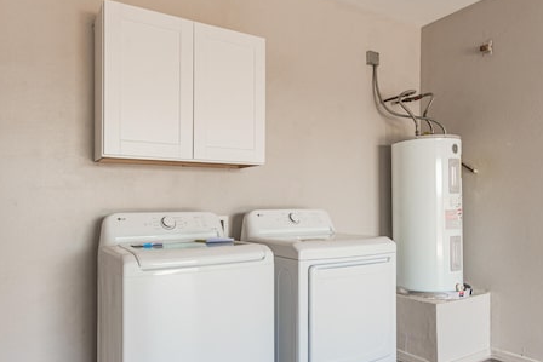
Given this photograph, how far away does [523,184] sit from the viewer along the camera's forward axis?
269 centimetres

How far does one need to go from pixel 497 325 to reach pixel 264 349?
1.94 meters

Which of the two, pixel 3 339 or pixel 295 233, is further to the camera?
pixel 295 233

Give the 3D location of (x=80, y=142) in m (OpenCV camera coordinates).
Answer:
(-0.95, -0.19, 1.96)

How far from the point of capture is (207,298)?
5.06 feet

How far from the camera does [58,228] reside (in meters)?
1.89

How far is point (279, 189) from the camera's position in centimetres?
262

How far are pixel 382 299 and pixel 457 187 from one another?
3.88 feet

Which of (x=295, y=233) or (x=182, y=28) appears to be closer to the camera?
(x=182, y=28)

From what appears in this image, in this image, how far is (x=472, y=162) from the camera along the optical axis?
300 centimetres

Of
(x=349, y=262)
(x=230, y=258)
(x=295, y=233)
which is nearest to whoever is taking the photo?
(x=230, y=258)

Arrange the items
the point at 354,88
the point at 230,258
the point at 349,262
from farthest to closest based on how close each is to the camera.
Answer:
the point at 354,88 > the point at 349,262 > the point at 230,258

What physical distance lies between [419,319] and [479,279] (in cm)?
65

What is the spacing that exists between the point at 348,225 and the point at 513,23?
177 centimetres

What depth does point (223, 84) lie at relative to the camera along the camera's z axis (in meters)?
2.11

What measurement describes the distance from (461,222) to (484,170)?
0.44 m

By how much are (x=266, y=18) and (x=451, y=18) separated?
1574mm

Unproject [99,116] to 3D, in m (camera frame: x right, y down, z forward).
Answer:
(-0.81, -0.30, 1.85)

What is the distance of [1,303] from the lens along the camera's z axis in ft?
5.74

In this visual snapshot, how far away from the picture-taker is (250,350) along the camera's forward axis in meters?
1.65

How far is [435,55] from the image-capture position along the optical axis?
3.31 m

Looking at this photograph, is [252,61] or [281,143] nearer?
[252,61]

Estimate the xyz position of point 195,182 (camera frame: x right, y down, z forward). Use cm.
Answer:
(-44, 1, 230)
